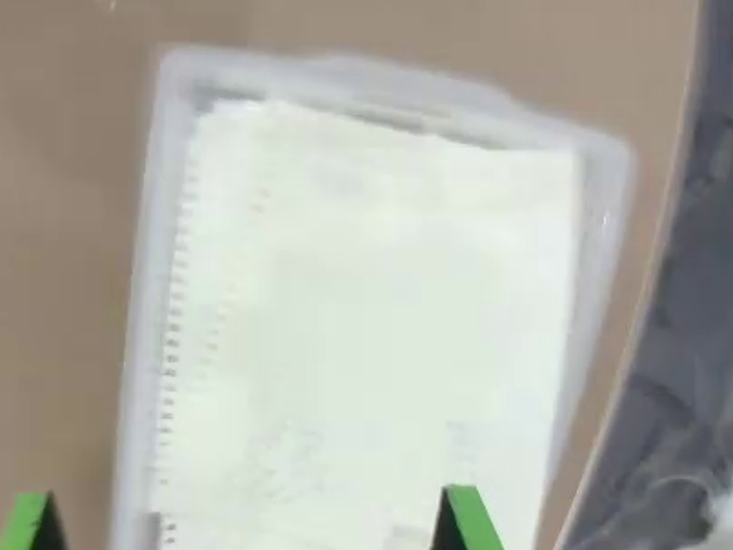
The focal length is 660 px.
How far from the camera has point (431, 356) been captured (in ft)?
1.136

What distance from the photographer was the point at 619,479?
4.702ft

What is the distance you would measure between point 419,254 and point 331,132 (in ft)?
0.246

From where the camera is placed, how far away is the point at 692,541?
4.838ft

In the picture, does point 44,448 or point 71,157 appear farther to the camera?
point 44,448

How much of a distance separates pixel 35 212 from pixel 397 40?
0.216 meters

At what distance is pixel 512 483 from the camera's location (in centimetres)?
34.4

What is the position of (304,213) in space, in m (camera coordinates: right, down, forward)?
(-0.030, -0.030, 0.322)

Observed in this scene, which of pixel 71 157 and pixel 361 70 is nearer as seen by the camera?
pixel 361 70

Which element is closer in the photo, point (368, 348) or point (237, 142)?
point (237, 142)

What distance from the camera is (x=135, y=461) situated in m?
0.294

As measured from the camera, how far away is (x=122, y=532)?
0.970ft

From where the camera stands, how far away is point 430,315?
1.121ft

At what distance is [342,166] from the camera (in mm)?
322

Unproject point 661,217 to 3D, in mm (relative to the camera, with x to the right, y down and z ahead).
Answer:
(181, -38, 378)

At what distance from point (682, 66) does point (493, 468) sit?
26.8 centimetres

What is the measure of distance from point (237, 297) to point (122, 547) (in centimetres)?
14.1
